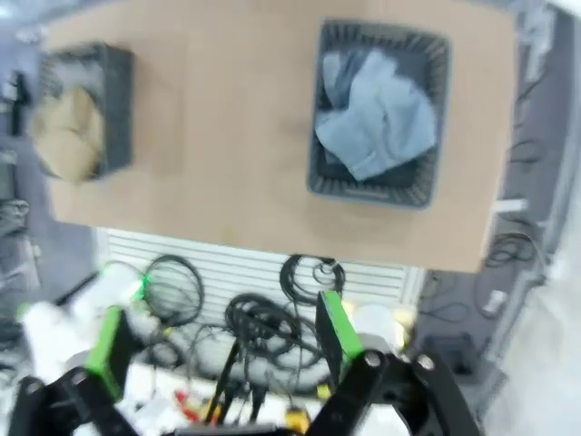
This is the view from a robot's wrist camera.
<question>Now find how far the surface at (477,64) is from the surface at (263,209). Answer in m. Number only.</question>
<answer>0.574</answer>
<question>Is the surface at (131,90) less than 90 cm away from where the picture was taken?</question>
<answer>Yes.</answer>
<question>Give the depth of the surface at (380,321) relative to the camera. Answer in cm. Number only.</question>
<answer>91.4</answer>
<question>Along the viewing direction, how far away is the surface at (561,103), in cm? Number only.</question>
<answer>121.4</answer>
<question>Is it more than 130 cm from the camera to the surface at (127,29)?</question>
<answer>No.</answer>
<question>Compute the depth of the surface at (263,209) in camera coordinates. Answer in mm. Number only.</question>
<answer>743</answer>
